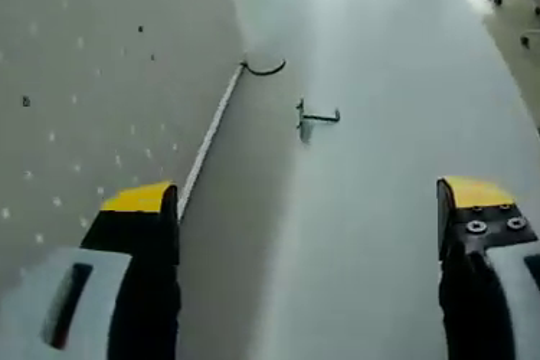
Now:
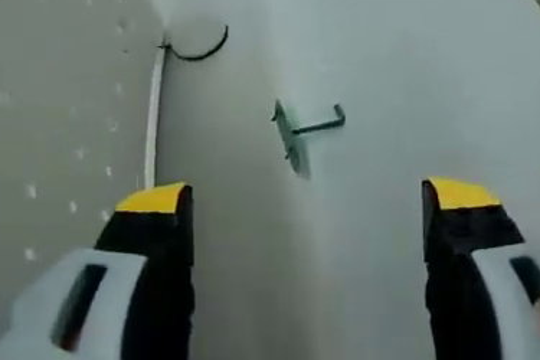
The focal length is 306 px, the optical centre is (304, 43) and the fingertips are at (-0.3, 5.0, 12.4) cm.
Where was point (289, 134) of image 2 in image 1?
[302, 117]
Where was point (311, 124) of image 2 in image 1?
[318, 115]
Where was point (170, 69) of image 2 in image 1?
[242, 79]
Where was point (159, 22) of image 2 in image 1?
[242, 46]
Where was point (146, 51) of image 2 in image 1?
[229, 65]
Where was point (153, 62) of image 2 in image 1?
[232, 73]
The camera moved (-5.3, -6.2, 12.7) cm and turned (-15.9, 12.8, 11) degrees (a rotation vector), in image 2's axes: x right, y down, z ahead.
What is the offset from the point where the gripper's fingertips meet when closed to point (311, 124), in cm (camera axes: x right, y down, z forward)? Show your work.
Match in image 1: (318, 115)
Lens distortion: small
Without the rotation = (318, 115) rotated by (15.9, -12.8, -11) degrees = (255, 32)
Parallax in y = 32 - 124 = -92 px
Pixels from centre = 32 - 43 = -11 px
Depth = (focal length * move down - pixels from centre * move ahead) / parallax = (306 * (-6.2) - (-11) * 12.7) / (-92) = (-1897.2 - (-139.7)) / (-92) = -1757.5 / (-92) = 19.1 cm
Right of the camera = (x - centre x) * depth / focal length = (311 - 304) * 19.1 / 306 = 0.4 cm
Down from the camera = (y - centre y) * depth / focal length = (124 - 43) * 19.1 / 306 = 5.1 cm
Offset = (right, down, depth) - fingertips = (0.4, 5.1, 19.1) - (-0.3, 5.0, 12.4) = (0.7, 0.1, 6.7) cm
Between the fingers? no
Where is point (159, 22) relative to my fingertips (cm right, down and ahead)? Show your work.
Match in image 1: (242, 46)
Lens distortion: large, but it has little effect on this depth
Without the rotation = (242, 46) rotated by (15.9, -12.8, -11) degrees = (156, -23)
Parallax in y = -23 - 22 = -45 px
Pixels from centre = -23 - 43 = -66 px
Depth = (focal length * move down - pixels from centre * move ahead) / parallax = (306 * (-6.2) - (-66) * 12.7) / (-45) = (-1897.2 - (-838.2)) / (-45) = -1059 / (-45) = 23.5 cm
Right of the camera: about -12.2 cm
Down from the camera: about -1.8 cm
Offset = (right, down, depth) - fingertips = (-12.2, -1.8, 23.5) - (-0.3, 5.0, 12.4) = (-11.9, -6.8, 11.1) cm
Between the fingers? no
